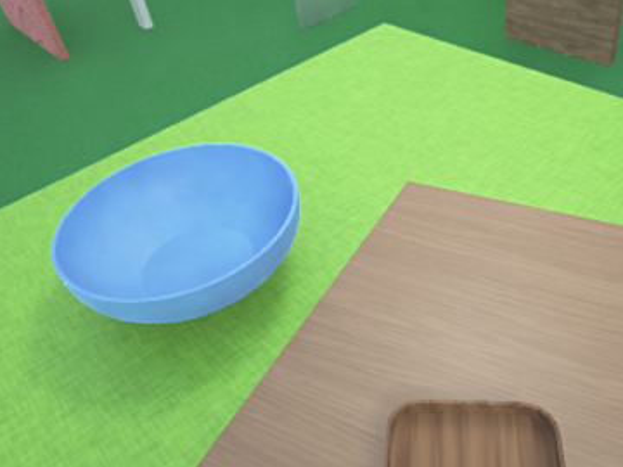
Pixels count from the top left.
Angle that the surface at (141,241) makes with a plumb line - 60 degrees
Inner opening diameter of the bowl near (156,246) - 13.5 cm
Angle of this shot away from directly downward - 51 degrees
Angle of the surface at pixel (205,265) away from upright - 90 degrees
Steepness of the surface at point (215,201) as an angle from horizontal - 35 degrees
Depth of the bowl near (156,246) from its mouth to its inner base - 4.1 cm
